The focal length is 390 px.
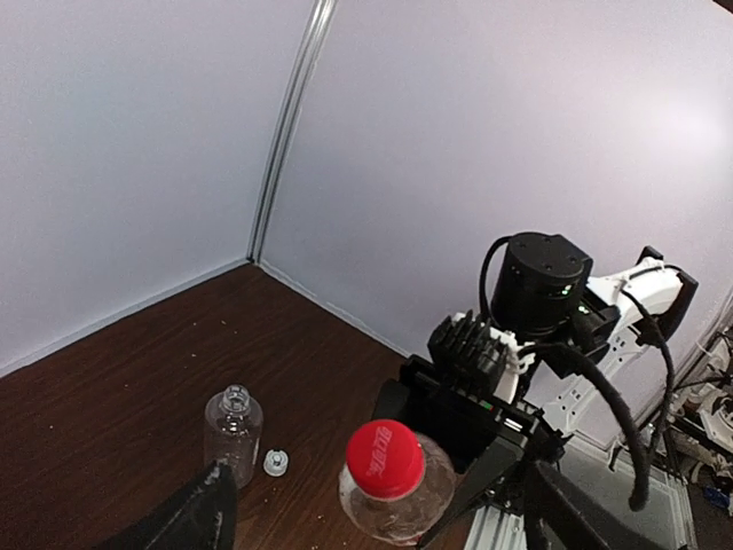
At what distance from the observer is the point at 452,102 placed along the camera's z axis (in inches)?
26.68

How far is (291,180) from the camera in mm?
895

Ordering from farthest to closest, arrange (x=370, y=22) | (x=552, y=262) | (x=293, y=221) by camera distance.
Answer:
(x=293, y=221) > (x=370, y=22) > (x=552, y=262)

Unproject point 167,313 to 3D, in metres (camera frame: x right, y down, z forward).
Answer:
(-0.408, 0.054, 0.677)

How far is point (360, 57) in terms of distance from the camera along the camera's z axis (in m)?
0.72

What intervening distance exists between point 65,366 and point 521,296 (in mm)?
655

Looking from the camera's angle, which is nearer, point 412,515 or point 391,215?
point 412,515

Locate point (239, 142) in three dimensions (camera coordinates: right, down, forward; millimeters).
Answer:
(-291, -303, 747)

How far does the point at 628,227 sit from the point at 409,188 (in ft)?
1.45

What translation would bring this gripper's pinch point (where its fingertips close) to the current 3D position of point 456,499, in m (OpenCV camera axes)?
(0.043, 0.066, 0.096)

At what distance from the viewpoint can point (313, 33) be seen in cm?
72.7

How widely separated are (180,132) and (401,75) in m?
0.44

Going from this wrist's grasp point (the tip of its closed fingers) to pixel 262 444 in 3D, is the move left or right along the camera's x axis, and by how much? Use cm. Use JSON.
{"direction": "left", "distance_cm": 17.1}

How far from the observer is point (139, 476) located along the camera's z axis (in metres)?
0.40

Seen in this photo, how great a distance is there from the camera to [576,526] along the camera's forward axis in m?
0.07

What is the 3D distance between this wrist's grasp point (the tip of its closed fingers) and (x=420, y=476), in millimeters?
54

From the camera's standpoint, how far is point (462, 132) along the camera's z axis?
27.15 inches

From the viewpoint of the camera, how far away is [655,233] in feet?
1.90

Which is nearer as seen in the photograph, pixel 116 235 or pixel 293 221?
pixel 116 235

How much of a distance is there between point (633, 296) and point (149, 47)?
0.73m

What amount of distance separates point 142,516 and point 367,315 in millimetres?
653

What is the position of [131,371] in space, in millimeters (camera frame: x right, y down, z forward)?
(-400, 140, 531)

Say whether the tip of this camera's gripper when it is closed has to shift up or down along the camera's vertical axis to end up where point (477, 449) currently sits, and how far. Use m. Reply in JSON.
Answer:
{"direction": "down", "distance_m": 0.050}

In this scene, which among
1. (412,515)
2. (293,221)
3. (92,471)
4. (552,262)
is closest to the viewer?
(412,515)

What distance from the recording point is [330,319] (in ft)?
2.79

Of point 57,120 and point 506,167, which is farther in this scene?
point 506,167

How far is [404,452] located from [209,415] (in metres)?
0.33
